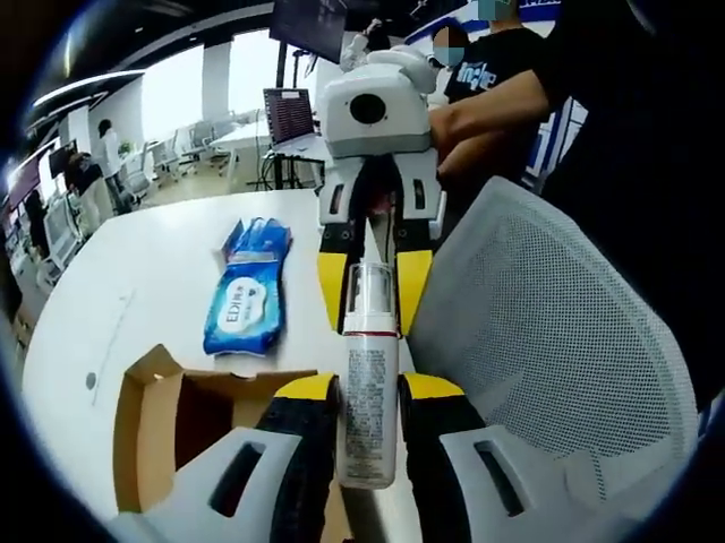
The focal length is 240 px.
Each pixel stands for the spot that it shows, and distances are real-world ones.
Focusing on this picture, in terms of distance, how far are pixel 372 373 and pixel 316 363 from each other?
23.2 centimetres

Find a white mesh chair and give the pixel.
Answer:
[555, 361]

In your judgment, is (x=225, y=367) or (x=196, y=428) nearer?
(x=196, y=428)

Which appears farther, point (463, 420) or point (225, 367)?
point (225, 367)

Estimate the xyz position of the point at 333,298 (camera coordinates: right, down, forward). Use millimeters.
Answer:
(-22, 17, 141)

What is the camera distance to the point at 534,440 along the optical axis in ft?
0.528

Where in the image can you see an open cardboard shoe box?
[152, 413]

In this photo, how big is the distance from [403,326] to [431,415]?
61 millimetres

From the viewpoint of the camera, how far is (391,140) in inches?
5.88

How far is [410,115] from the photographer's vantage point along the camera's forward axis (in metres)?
0.130

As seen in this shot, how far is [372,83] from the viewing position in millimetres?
113

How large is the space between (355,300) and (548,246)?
21.5 cm

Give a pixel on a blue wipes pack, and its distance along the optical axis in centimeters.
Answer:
(241,303), 32.7 centimeters

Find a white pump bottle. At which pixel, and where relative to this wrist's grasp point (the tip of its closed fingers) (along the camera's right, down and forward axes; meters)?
[368,430], offset (0.002, 0.021, -0.036)

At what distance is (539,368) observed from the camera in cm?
18.6

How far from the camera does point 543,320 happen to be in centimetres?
19.8

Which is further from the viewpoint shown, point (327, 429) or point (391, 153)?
point (391, 153)

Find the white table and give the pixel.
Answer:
(125,283)

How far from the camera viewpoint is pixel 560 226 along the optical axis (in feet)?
0.626

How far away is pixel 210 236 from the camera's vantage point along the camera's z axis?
19.65 inches

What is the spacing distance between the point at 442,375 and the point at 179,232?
712mm

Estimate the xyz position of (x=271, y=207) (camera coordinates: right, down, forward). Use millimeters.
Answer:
(-285, -179, 628)
